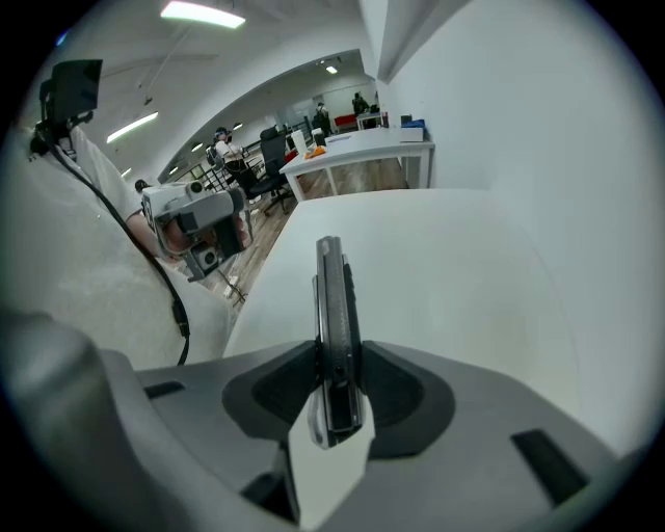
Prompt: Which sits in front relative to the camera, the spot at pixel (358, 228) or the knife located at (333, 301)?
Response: The knife located at (333, 301), it seems.

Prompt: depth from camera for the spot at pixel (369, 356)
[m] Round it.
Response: I'd estimate 0.09m.

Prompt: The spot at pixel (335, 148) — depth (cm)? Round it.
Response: Approximately 96cm.

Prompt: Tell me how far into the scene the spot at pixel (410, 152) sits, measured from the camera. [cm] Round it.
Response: 72cm from the camera.

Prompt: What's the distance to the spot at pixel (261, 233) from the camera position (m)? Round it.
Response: 2.11m from the camera.

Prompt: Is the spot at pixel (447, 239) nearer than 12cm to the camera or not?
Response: No

